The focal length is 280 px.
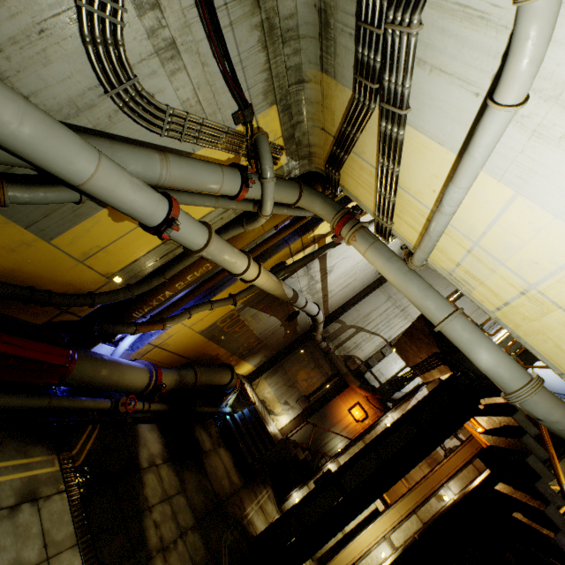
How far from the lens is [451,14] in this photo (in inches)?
105

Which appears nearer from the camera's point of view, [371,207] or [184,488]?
[371,207]

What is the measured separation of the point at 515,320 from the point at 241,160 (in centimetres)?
541

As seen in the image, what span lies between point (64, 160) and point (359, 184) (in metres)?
4.76

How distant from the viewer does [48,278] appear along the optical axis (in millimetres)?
4980

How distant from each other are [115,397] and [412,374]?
11.9 meters

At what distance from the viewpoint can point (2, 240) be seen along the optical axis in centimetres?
412

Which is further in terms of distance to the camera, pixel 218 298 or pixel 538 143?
pixel 218 298

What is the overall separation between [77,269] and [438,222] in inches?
241

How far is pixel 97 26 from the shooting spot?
121 inches

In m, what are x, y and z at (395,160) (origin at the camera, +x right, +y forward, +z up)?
(1.68, 4.21, 1.82)

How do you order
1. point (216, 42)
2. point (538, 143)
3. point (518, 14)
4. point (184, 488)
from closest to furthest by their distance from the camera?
point (518, 14) < point (538, 143) < point (216, 42) < point (184, 488)

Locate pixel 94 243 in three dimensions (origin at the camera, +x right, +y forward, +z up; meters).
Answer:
(-3.33, 4.99, 0.69)

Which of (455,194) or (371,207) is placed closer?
(455,194)

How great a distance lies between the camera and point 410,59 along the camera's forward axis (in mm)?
3119

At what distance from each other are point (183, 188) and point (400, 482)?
52.7ft

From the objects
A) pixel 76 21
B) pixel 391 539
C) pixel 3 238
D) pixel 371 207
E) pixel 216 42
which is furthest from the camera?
pixel 391 539

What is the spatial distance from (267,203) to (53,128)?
337cm

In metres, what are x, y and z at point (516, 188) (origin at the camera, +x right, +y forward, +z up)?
(2.59, 3.13, 1.04)

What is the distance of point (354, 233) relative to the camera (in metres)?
6.12

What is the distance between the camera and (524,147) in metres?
2.82

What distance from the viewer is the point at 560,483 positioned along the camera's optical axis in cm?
613

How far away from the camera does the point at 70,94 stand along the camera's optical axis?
3.42 meters
